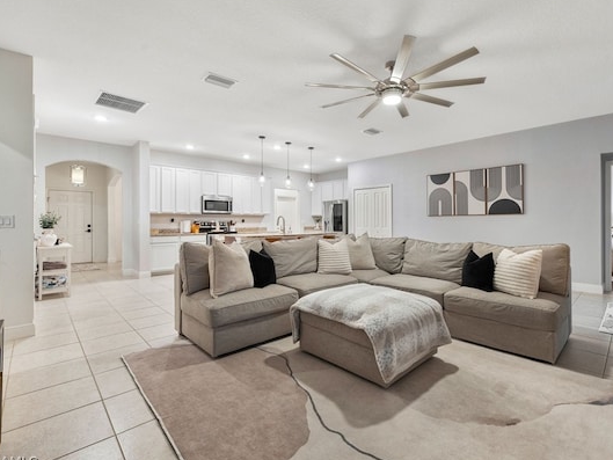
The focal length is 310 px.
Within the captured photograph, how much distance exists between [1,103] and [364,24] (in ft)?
11.2

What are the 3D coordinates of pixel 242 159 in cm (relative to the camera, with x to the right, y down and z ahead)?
(-158, -179, 803)

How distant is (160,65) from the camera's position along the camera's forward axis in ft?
10.8

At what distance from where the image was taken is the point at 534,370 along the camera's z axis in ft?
7.23

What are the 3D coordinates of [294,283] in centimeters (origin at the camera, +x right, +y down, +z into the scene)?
(-11, 57, 332)

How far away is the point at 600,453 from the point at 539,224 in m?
4.54

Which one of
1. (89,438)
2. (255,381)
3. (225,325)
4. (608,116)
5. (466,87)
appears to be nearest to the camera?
(89,438)

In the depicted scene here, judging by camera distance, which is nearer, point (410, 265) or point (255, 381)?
point (255, 381)

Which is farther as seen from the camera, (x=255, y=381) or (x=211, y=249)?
(x=211, y=249)

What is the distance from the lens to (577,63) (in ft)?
9.61

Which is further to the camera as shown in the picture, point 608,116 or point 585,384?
point 608,116

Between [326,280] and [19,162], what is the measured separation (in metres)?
3.24

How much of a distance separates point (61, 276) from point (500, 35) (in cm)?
640

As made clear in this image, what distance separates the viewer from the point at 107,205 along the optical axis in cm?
939

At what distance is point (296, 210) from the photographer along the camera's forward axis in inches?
381

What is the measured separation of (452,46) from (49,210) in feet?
32.5

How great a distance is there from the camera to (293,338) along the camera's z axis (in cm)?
258

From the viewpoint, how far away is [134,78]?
3.60 meters

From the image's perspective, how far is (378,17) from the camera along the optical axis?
2.39 metres

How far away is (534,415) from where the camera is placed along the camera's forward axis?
1.70m

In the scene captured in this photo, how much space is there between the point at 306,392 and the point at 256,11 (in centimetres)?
278

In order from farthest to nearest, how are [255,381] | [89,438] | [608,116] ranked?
[608,116], [255,381], [89,438]

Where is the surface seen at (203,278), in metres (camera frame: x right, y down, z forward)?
(-0.97, 0.47, 3.06)
